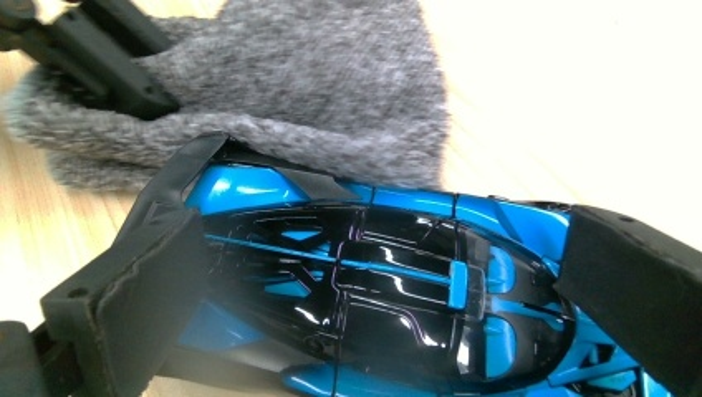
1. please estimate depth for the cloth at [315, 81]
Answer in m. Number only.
0.130
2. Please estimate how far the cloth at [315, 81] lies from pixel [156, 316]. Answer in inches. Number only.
3.7
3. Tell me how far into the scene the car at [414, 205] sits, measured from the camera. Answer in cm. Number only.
10.7
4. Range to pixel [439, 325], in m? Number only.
0.083
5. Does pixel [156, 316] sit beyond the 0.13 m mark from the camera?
No.
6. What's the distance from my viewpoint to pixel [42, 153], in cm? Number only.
15.3
